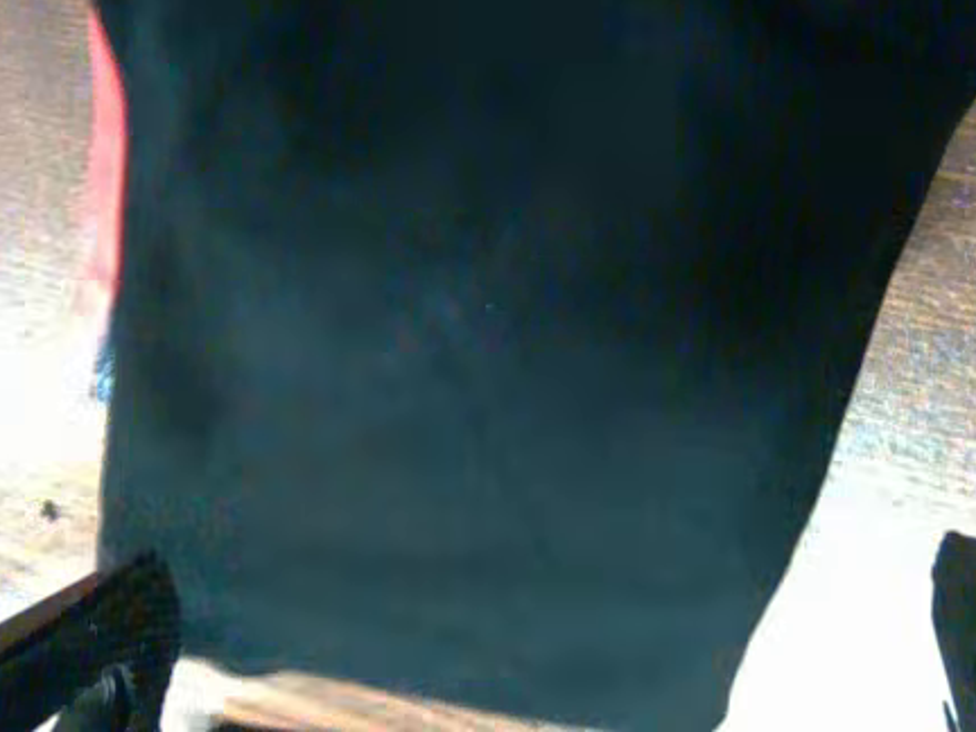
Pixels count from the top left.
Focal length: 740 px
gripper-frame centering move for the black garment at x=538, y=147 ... 0.2 cm right; 4.5 cm up
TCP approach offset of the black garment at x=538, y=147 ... 6.0 cm
